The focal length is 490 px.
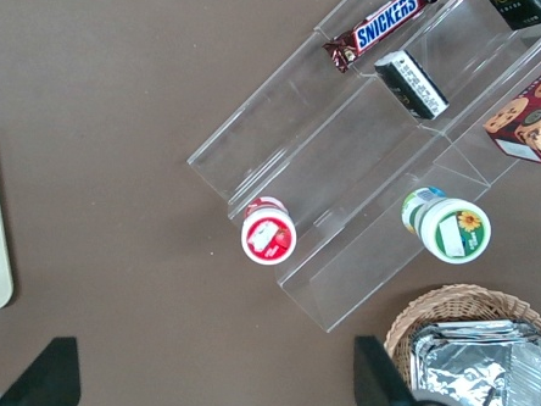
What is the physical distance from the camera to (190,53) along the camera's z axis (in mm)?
575

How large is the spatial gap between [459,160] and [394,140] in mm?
82

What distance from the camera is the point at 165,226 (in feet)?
2.038

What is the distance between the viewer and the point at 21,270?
631 millimetres

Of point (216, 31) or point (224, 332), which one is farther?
point (224, 332)

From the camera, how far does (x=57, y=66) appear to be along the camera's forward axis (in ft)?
1.888

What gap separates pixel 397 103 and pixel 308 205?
0.168 meters

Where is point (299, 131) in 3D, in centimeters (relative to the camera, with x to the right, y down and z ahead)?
(3.5, -9.0, 60.2)

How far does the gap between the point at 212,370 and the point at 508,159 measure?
0.453 meters

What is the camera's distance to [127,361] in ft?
2.163

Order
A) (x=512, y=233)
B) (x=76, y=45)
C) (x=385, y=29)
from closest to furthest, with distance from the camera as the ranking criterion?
(x=385, y=29)
(x=76, y=45)
(x=512, y=233)

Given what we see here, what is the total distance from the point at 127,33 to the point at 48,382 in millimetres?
527

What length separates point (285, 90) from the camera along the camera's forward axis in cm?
58.8

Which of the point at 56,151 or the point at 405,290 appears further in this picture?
the point at 405,290

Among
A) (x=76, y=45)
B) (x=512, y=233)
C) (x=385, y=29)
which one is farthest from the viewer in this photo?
(x=512, y=233)

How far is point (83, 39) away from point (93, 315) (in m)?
0.355

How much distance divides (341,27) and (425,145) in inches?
6.89

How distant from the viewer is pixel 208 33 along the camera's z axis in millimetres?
571

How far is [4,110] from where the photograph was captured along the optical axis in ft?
1.923

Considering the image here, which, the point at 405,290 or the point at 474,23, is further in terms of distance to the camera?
the point at 405,290

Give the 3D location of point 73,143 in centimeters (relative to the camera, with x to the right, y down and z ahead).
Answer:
(-24.8, -7.5, 59.7)

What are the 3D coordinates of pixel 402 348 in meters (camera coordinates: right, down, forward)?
(0.170, 0.187, 0.647)

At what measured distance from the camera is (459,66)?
585 mm
